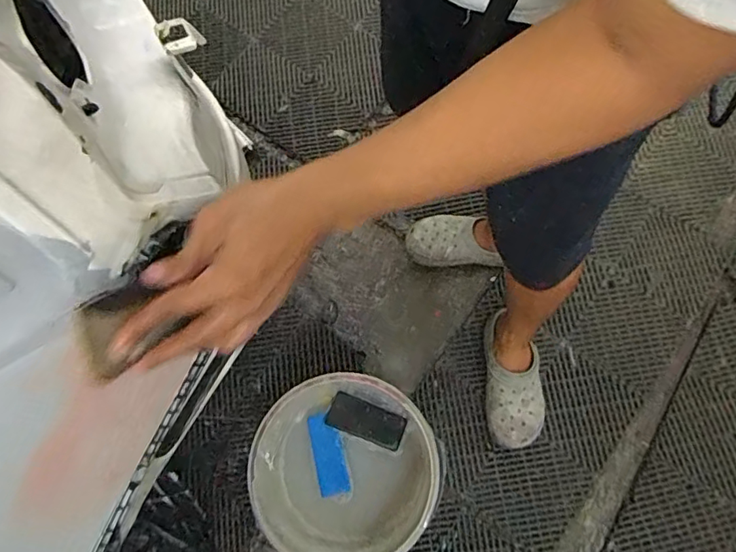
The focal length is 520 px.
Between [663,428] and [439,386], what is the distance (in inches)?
18.85

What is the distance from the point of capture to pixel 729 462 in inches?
43.27

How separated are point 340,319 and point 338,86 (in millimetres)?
632

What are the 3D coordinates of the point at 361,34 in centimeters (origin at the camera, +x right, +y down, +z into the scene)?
(-1.7, -66.6, 144.0)

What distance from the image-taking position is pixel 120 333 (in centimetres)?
36.4

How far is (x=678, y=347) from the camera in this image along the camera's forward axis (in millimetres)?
1171

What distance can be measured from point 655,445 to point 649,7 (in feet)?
3.51

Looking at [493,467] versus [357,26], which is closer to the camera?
[493,467]

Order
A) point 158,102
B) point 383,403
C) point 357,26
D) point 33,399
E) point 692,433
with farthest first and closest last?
1. point 357,26
2. point 692,433
3. point 383,403
4. point 158,102
5. point 33,399

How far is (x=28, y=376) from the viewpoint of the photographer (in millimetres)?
346

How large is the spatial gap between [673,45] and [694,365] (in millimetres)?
1092

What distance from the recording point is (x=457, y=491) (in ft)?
3.62

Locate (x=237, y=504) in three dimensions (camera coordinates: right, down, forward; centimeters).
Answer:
(-27.6, 48.3, 110.5)

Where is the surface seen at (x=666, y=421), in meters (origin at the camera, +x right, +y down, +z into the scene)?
(0.637, 0.311, 1.119)

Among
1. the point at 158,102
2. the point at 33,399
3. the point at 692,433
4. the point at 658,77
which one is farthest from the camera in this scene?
the point at 692,433

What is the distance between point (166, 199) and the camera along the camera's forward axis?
1.355 feet

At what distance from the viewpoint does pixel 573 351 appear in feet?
3.83

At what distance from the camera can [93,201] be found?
354 mm

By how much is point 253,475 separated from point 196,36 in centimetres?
64.7

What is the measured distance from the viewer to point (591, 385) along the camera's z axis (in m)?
1.15

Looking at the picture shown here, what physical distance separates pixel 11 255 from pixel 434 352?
0.97 metres

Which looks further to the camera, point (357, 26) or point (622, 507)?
point (357, 26)

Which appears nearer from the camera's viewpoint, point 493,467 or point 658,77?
point 658,77
